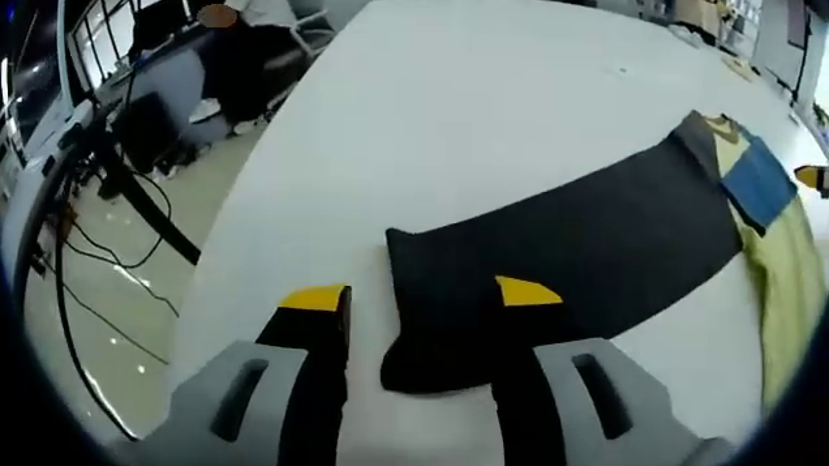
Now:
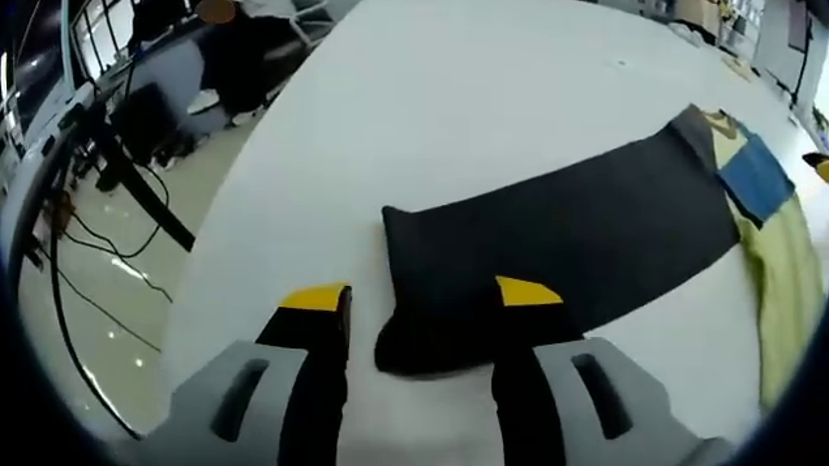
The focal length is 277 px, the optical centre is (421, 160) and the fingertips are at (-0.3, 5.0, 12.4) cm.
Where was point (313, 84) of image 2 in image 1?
[315, 95]
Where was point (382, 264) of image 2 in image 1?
[386, 287]
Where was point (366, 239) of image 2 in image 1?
[370, 262]
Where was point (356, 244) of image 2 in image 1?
[360, 266]
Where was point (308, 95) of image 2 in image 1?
[310, 108]
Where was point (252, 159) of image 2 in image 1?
[255, 176]
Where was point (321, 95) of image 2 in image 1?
[322, 110]
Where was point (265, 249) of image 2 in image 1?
[269, 268]
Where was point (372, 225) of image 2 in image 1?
[375, 247]
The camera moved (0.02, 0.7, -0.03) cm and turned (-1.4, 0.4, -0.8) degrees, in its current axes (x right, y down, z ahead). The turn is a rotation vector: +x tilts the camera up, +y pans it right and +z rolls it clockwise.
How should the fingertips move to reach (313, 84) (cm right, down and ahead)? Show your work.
Match in image 1: (315, 95)
Lens distortion: small
With the camera's turn undone = (315, 95) rotated by (1.4, -0.4, 0.8) degrees = (313, 86)
Disparity in y = 86 − 84 = 2 px, too small to triangulate
Depth ≈ 30.1 cm
Right of the camera ≈ -12.7 cm
Down from the camera ≈ -8.9 cm
From the fingertips = (right, down, depth) − fingertips = (-12.7, -8.9, 30.1) − (-0.3, 5.0, 12.4) = (-12.4, -13.9, 17.7) cm
Between the fingers? no
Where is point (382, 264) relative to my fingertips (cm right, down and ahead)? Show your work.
Match in image 1: (386, 287)
Lens distortion: too large to triangulate
Depth ≈ 14.2 cm
Right of the camera ≈ -2.1 cm
Down from the camera ≈ 5.6 cm
From the fingertips = (right, down, depth) − fingertips = (-2.1, 5.6, 14.2) − (-0.3, 5.0, 12.4) = (-1.8, 0.6, 1.8) cm
Between the fingers? no
